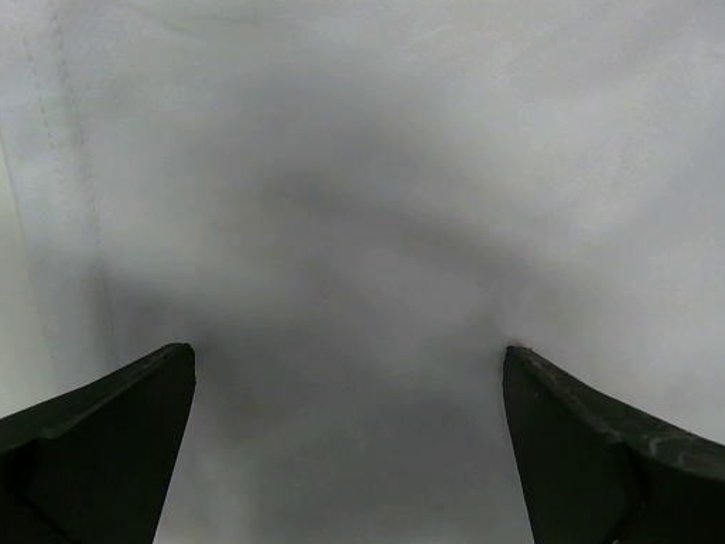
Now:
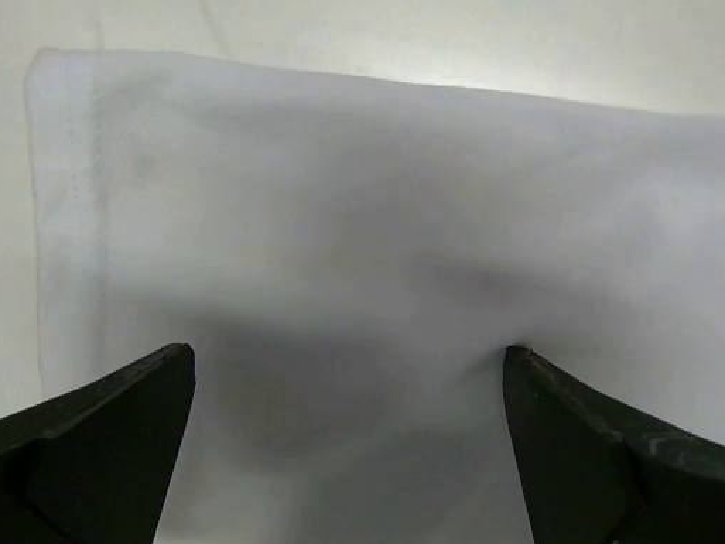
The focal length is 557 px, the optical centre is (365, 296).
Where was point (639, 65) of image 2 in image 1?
out of view
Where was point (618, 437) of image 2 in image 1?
on the gripper
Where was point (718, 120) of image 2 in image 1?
out of view
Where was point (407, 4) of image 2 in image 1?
out of view
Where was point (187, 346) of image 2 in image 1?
on the gripper
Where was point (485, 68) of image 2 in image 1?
out of view
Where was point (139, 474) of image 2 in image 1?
on the gripper
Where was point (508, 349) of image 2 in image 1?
on the gripper
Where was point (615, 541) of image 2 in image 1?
on the gripper
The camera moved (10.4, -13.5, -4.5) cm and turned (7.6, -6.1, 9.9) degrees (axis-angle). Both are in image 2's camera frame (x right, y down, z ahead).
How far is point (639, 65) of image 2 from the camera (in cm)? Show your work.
In image 1: out of view, so can't triangulate
Estimated depth ≈ 13.5 cm
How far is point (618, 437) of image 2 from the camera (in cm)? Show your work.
In image 1: it moves with the camera, so can't triangulate
Estimated depth ≈ 8.5 cm
